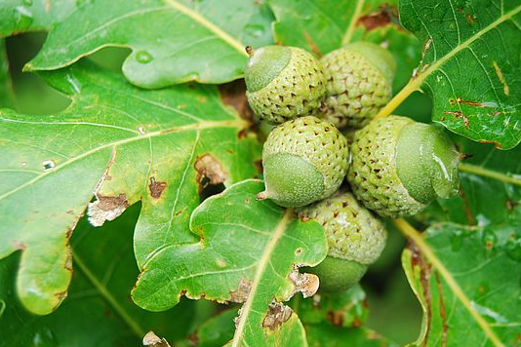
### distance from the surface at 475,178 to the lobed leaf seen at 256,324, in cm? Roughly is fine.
5 cm

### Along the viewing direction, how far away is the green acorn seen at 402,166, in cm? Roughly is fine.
17 cm

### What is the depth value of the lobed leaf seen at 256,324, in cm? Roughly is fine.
17 cm

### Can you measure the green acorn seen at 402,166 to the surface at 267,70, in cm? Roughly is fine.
3 cm

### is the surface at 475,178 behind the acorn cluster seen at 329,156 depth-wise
yes

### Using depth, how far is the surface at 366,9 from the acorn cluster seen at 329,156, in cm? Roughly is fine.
4 cm

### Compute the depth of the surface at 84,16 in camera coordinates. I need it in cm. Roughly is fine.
18 cm

